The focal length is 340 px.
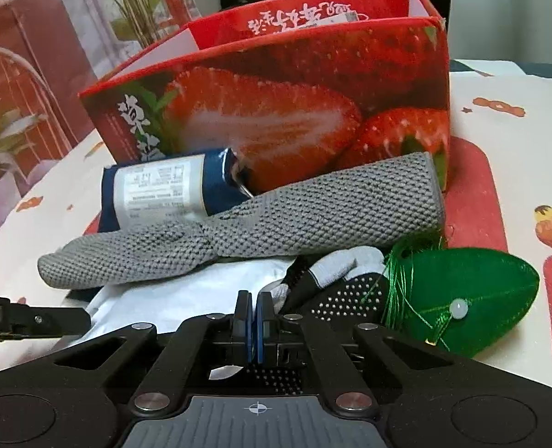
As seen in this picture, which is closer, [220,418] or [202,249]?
[220,418]

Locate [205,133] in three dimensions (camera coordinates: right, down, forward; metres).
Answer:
(-0.055, -0.071, 0.258)

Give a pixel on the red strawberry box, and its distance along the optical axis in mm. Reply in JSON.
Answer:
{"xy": [293, 107], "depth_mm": 220}

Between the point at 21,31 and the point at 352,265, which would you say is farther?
the point at 21,31

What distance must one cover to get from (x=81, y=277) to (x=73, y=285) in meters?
0.015

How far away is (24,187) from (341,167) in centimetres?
51.9

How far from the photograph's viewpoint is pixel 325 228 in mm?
185

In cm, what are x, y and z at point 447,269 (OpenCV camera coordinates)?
(7.5, 2.0, 13.5)

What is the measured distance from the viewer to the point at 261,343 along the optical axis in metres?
0.096

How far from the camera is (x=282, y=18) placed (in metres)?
0.370

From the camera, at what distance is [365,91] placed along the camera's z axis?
197 mm

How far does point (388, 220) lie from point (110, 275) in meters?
0.182

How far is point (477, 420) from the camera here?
46 mm

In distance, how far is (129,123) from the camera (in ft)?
0.897

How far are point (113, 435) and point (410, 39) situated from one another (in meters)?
0.209

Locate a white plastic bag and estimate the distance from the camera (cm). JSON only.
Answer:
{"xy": [178, 295], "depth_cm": 18.7}

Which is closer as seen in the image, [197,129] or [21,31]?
[197,129]

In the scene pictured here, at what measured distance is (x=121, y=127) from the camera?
0.280 m

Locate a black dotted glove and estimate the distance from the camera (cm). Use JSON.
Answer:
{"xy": [348, 295], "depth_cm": 14.9}

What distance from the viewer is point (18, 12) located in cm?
37.4

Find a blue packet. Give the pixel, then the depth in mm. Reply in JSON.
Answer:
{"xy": [164, 189], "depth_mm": 254}

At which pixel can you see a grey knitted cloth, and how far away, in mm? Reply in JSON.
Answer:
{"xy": [270, 221], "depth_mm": 202}
